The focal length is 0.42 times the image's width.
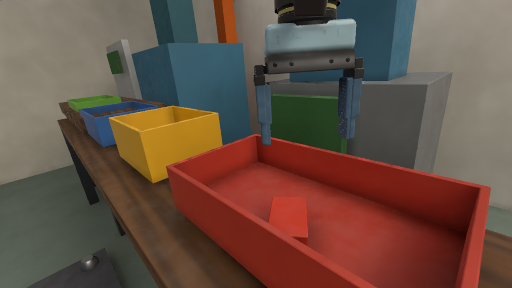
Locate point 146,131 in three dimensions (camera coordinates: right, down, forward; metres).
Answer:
(-0.303, -0.035, 0.622)

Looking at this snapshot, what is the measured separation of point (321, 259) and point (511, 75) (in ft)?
6.79

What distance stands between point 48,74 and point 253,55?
105.20 inches

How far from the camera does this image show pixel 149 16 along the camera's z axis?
11.769 ft

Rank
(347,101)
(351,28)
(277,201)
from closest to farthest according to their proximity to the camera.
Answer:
(351,28)
(347,101)
(277,201)

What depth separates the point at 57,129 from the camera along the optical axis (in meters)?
3.08

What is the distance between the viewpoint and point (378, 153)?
3.007 feet

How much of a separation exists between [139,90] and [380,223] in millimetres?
2497

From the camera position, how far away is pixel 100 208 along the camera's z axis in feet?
6.94

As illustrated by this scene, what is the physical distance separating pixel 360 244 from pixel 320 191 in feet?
0.53

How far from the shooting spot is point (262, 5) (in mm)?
2678

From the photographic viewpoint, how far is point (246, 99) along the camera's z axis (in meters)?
2.24

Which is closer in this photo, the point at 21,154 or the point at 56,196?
the point at 56,196

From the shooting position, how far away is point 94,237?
1737mm

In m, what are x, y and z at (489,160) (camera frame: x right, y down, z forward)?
(1.704, 0.120, 1.640)

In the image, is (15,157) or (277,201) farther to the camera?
(15,157)

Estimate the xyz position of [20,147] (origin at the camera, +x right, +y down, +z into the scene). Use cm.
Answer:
(-299.7, 4.5, 286.1)

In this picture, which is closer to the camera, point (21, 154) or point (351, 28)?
point (351, 28)

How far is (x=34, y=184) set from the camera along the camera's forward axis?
273.4cm

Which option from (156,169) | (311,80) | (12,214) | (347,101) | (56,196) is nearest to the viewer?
(347,101)

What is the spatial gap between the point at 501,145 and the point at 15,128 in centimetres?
487.4

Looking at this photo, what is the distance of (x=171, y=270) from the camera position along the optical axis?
38.1 centimetres

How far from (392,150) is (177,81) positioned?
1.50 metres
